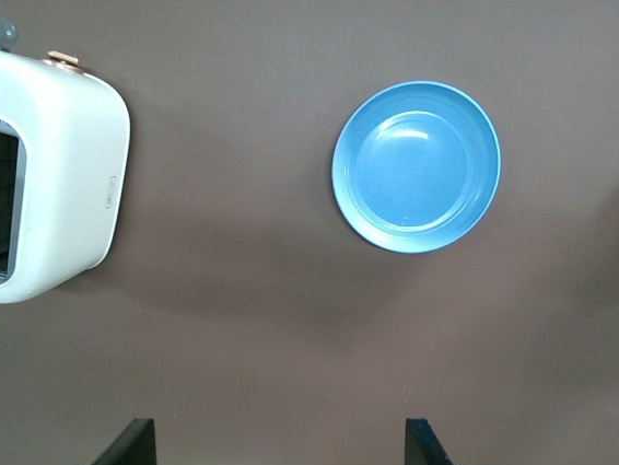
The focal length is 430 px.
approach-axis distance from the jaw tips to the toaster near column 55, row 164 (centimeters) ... 21
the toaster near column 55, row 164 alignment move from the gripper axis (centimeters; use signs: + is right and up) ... [-21, 13]
